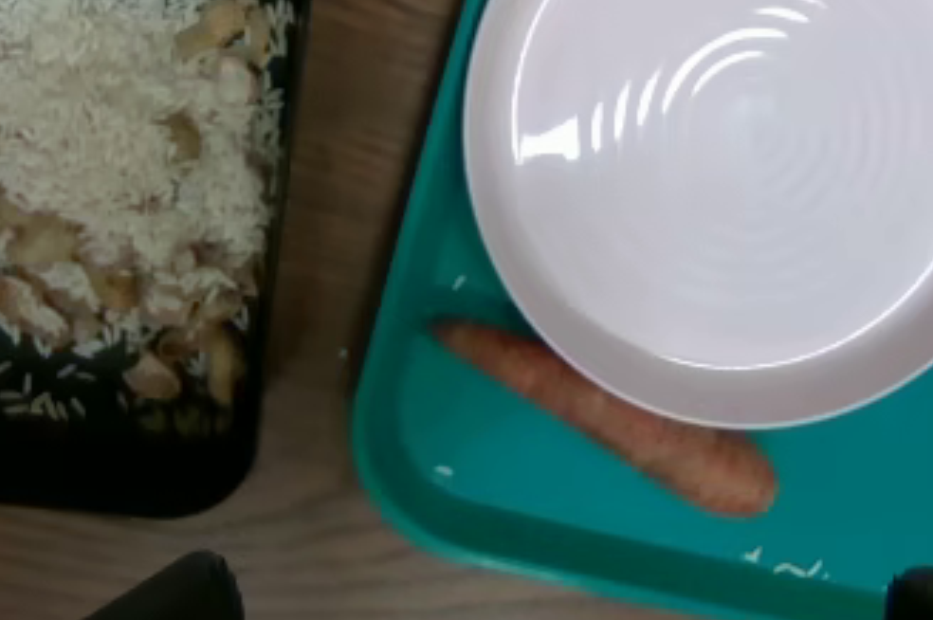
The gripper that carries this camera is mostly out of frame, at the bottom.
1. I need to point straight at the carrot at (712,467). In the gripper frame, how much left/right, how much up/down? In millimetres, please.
right by 47mm, down by 110mm
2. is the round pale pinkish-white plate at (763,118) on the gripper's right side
yes
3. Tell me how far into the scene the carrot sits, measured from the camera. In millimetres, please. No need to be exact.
291mm
